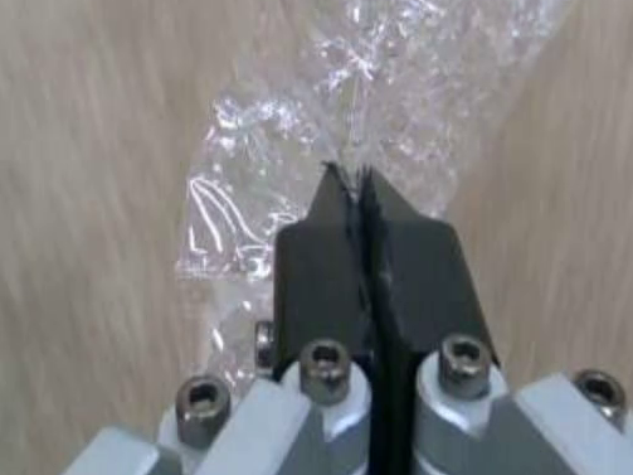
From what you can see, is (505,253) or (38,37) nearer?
(505,253)

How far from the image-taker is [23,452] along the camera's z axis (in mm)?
231

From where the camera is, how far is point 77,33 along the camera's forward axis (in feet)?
0.97

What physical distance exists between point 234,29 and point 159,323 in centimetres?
10.6

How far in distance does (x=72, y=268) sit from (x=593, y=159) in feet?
0.67

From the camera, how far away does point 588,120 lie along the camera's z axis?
0.23 metres

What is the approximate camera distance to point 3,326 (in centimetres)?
25.1

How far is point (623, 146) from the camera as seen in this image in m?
0.22

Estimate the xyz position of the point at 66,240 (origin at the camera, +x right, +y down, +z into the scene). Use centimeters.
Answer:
(-10.7, 0.1, 25.8)

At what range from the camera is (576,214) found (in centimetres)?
21.5

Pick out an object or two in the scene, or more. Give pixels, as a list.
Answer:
- clear wrapper [399, 34]

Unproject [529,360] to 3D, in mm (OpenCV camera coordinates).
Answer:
(69, 30, 203)

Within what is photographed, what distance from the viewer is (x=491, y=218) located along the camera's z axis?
22.1 centimetres

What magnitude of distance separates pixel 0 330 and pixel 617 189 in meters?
0.24

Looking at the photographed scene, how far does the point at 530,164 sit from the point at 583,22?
0.170ft

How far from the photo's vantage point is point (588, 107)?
226mm
